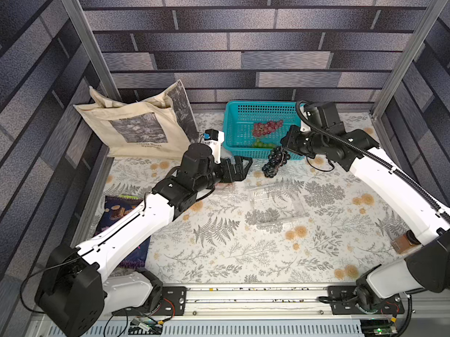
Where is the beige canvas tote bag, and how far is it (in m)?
(163, 125), 0.949 m
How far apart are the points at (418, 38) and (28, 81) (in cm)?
125.4
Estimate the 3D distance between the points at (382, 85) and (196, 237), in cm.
99.2
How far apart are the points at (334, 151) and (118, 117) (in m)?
0.69
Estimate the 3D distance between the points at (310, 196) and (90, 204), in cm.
81.6
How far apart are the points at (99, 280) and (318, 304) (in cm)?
61.8
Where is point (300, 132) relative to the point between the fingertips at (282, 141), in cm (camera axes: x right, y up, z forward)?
3.4, 2.5, -9.4
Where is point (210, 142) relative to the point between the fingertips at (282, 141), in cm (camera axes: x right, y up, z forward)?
-20.8, -0.2, -9.1
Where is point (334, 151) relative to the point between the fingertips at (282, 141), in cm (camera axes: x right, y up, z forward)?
6.4, -1.6, -25.2
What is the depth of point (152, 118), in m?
0.92
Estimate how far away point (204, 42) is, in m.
1.01
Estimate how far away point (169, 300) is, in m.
0.76
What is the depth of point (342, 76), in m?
1.14
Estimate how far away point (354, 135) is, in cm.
55.8
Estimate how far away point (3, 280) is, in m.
0.64
